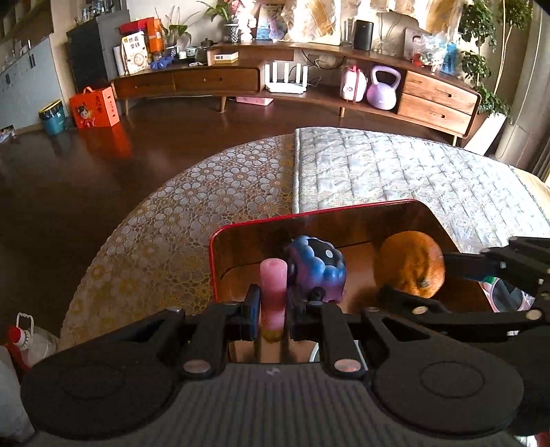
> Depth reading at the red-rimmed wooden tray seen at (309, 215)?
186 mm or so.
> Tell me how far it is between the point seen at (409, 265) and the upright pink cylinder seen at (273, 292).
90 mm or so.
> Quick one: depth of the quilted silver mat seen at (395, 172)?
It's 327 mm away.
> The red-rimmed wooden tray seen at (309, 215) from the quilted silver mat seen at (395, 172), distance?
Around 215 mm, point to point.
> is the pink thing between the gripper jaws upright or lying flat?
upright
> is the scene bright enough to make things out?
yes, it's well lit
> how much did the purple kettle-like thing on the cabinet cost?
i can't tell its price from a photo.
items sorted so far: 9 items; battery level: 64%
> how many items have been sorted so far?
9 items have been sorted so far.
